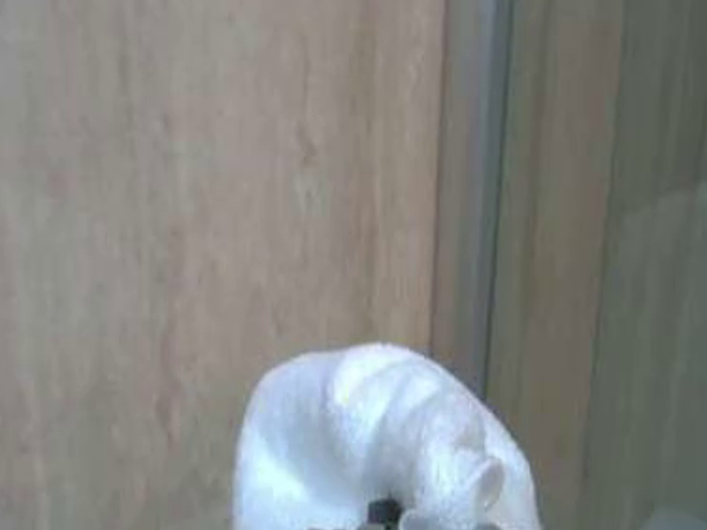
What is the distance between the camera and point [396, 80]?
449 millimeters
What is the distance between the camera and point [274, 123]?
375 millimeters
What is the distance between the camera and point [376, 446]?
201 millimeters
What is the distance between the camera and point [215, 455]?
377 millimeters
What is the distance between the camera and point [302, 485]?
219 millimeters
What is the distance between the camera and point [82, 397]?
312 millimeters
